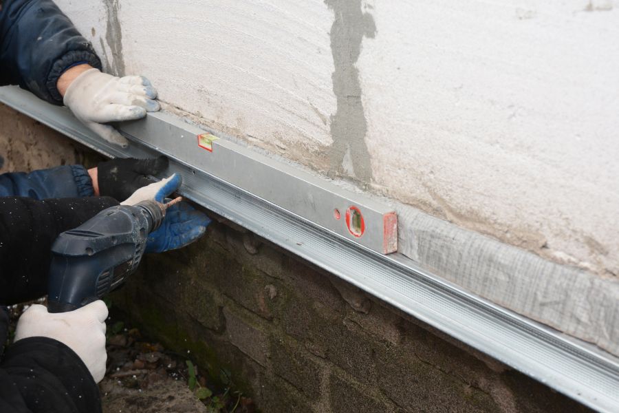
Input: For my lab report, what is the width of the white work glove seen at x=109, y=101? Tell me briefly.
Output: I'd estimate 0.13 m.
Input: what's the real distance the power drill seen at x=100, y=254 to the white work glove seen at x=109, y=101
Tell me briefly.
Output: roughly 0.37 m
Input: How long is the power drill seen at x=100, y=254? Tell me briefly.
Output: I'd put the power drill seen at x=100, y=254 at 0.27 m.
